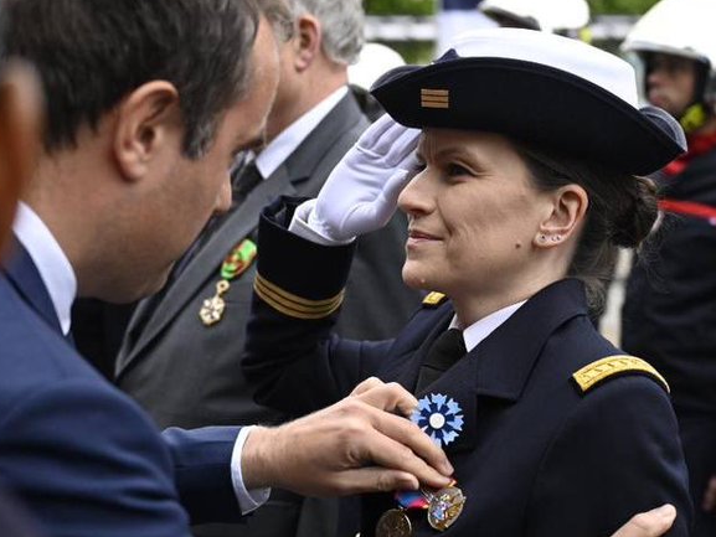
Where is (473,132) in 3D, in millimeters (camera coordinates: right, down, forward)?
(185, -218, 2482)

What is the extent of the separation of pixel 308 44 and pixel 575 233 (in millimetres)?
1471

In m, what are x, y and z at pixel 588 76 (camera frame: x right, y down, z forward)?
(0.36, -0.30, 2.40)

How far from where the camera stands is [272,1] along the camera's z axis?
2.78 meters

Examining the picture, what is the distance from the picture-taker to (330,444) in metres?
2.17

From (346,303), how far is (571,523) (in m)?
1.34

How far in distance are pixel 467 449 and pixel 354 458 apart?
0.67 feet

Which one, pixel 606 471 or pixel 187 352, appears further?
pixel 187 352

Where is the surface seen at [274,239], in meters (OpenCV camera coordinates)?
(-0.15, -0.05, 2.85)

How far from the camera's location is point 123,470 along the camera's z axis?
1.35 meters

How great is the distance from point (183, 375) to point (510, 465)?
1.26 m

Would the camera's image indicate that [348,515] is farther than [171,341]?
No

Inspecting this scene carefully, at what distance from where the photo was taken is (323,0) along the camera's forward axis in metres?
4.00

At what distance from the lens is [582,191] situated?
2462mm

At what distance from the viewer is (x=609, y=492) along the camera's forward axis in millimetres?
2129

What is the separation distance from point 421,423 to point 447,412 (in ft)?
0.14

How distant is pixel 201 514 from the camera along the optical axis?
2417 mm

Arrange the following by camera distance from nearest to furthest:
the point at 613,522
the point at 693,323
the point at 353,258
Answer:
the point at 613,522
the point at 353,258
the point at 693,323

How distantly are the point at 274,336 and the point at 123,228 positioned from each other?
1.04m

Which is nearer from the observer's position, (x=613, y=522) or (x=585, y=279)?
(x=613, y=522)

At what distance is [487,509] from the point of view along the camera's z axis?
2.17 meters

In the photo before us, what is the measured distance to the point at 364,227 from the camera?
276cm

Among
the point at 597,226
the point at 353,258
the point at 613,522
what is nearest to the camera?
the point at 613,522
